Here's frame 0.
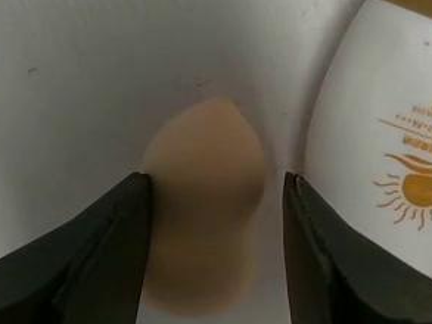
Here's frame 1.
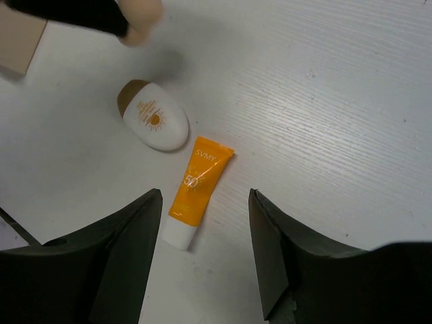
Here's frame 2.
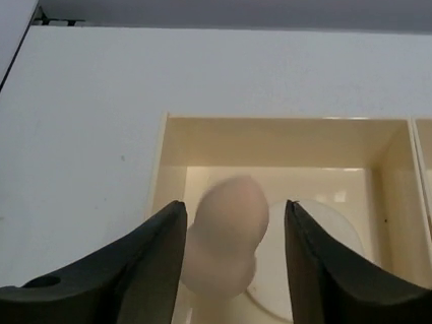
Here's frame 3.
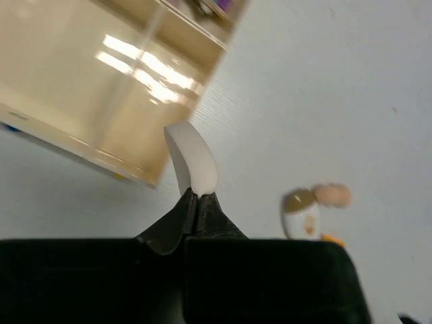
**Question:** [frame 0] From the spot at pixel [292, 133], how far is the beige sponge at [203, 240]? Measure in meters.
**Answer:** 0.039

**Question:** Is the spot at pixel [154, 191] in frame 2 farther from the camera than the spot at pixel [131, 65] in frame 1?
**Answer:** Nope.

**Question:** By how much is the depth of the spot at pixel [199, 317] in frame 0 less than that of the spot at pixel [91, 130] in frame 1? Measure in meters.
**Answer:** 0.160

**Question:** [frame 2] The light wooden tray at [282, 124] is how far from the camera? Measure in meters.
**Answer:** 0.270

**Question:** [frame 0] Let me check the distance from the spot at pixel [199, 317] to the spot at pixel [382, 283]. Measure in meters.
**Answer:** 0.115

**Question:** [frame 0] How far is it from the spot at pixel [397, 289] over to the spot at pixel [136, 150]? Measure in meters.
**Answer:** 0.105

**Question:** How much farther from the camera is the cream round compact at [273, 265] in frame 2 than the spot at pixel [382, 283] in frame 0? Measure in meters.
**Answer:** 0.194

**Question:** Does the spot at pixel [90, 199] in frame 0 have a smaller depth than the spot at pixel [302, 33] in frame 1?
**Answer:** Yep.

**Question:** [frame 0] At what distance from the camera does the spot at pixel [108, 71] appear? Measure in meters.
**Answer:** 0.161

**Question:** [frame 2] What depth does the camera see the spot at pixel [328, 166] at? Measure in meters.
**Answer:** 0.315

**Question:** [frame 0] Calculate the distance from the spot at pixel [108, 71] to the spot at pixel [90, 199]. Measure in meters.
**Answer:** 0.040

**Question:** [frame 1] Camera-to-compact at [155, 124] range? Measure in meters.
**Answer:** 0.290

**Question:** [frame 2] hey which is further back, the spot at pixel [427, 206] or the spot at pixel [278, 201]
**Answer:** spot at pixel [278, 201]

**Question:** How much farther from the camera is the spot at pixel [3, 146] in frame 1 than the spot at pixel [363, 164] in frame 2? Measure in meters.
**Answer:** 0.091

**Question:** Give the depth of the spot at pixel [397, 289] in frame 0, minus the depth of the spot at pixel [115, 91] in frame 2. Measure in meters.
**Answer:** -0.307

